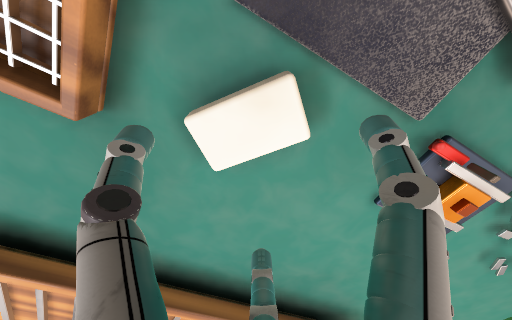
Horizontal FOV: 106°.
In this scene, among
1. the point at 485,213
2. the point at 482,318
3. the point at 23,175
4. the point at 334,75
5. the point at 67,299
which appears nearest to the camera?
the point at 334,75

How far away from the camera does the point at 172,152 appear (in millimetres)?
220

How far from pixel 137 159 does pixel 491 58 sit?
0.966 ft

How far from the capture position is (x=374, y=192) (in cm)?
25.4

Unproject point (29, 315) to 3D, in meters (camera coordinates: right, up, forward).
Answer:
(-0.398, -0.273, 0.339)

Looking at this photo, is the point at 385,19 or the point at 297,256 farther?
the point at 297,256

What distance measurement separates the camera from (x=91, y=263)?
4.6 centimetres

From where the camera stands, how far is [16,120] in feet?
0.650

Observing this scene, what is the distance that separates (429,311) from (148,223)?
0.310m

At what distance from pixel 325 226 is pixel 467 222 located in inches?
8.29

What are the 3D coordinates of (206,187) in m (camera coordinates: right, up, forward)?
(-0.063, -0.035, 0.246)

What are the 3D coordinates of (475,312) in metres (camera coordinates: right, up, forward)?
(0.498, -0.346, 0.439)

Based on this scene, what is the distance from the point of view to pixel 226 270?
34.0 cm

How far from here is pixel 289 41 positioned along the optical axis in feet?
0.547

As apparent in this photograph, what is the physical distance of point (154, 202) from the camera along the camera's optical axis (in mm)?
257

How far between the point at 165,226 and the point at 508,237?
0.500 meters

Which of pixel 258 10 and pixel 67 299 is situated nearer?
pixel 258 10

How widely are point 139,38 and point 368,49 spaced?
194mm

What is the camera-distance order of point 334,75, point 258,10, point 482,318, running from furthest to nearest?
point 482,318
point 334,75
point 258,10

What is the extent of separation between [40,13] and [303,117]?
0.220 metres

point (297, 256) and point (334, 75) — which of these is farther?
point (297, 256)

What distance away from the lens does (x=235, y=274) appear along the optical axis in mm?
346

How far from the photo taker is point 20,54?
0.151 m
